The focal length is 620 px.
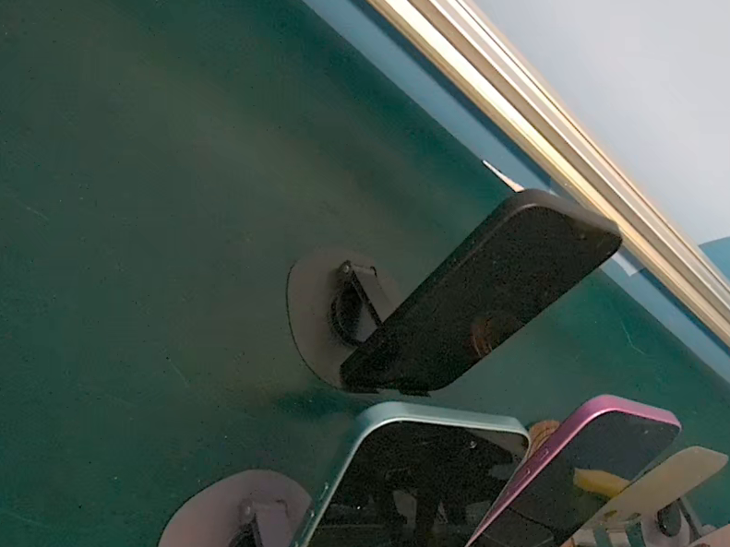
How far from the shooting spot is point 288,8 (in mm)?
435

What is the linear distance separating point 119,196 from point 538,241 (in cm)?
19.5

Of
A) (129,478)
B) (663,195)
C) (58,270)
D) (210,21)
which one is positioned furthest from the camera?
(663,195)

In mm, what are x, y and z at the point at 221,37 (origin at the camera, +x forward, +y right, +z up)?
(397, -71, 115)

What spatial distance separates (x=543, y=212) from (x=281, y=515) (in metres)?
0.175

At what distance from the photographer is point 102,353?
0.297 metres

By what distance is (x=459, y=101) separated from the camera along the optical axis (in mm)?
473

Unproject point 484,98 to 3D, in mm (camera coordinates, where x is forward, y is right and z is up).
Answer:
(396, 76, 96)

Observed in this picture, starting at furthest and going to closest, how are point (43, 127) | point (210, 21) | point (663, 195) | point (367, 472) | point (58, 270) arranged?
point (663, 195)
point (210, 21)
point (43, 127)
point (58, 270)
point (367, 472)

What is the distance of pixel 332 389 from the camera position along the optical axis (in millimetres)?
350

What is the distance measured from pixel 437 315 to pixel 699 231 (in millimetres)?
342

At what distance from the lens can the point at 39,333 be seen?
0.947 ft

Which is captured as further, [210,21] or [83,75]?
[210,21]

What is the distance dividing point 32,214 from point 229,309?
3.30 inches

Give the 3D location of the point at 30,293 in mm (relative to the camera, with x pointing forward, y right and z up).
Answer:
(294, -130, -12)

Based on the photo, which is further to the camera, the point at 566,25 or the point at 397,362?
the point at 566,25

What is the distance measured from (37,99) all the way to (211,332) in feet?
0.376

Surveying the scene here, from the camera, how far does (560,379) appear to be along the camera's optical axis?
1.516 feet

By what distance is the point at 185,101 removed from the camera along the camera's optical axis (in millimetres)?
369

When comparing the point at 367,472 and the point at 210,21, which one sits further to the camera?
the point at 210,21

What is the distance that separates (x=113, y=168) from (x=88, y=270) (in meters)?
0.050

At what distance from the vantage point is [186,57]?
1.243ft

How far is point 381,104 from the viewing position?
1.487 feet
